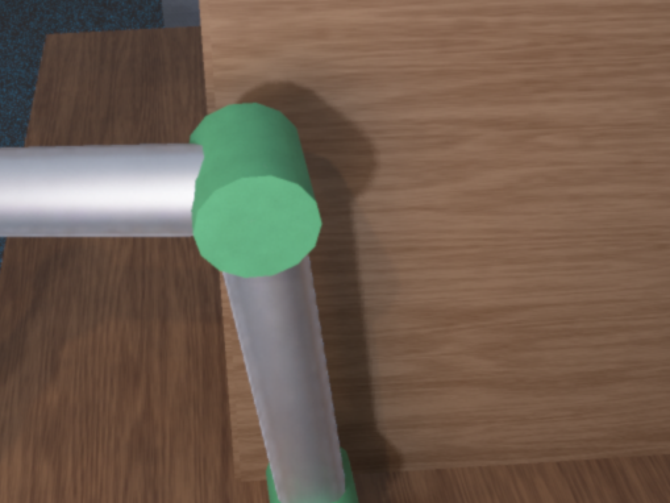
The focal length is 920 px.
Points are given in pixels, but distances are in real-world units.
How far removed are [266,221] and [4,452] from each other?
0.51 meters

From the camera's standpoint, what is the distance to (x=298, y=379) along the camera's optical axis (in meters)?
0.56

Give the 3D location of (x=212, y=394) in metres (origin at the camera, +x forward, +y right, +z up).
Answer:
(0.908, -0.122, -0.142)

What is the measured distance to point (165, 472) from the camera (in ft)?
2.73

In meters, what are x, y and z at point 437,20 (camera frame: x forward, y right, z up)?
(0.561, 0.063, 0.141)

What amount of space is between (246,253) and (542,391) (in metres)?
0.40

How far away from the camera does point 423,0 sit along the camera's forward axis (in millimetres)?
552

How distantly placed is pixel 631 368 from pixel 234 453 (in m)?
0.35

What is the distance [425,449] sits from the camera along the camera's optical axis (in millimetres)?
825

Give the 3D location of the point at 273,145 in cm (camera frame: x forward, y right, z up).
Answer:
(47.5, -3.2, 5.5)

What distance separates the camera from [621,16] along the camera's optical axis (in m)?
0.57

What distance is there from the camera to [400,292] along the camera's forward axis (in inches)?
27.60

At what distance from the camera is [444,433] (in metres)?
0.81

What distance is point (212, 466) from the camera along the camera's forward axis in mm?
840

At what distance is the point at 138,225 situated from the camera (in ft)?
1.61
